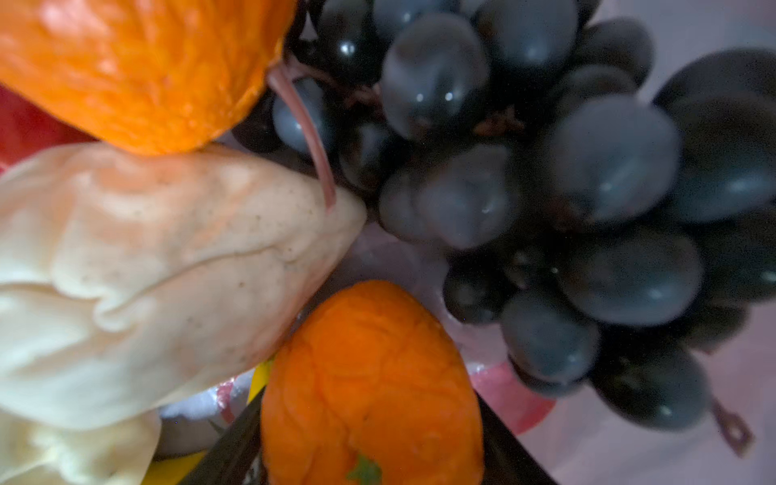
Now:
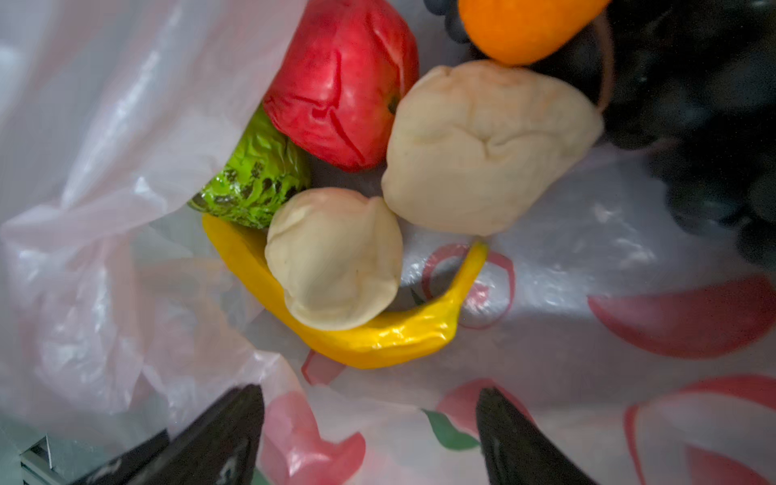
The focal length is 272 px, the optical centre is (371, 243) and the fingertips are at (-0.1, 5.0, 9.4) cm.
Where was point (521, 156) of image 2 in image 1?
[164, 321]
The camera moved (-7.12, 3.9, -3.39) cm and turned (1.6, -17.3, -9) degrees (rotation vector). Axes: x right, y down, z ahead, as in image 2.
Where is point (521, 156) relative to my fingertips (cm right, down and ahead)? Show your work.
Match in image 1: (164, 321)
Lens distortion: small
Corrected for the turn = (164, 321) rotated by (-1.6, 17.3, 9) degrees = (263, 294)
Parallax in x = 263 − 521 = -258 px
Pixels from centre = 263 − 371 = -108 px
Depth = (focal length × move right − pixels from centre × move ahead) ÷ parallax = (272 × (-7.12) − (-108) × (-3.39)) ÷ (-258) = (-1936.64 − 366.12) ÷ (-258) = -2302.76 ÷ (-258) = 8.9 cm
Right of the camera ≈ 5.0 cm
Down from the camera ≈ -2.7 cm
Offset = (right, down, depth) − fingertips = (5.0, -2.7, 8.9) − (-0.1, 5.0, 9.4) = (5.1, -7.7, -0.5) cm
Between the fingers? no
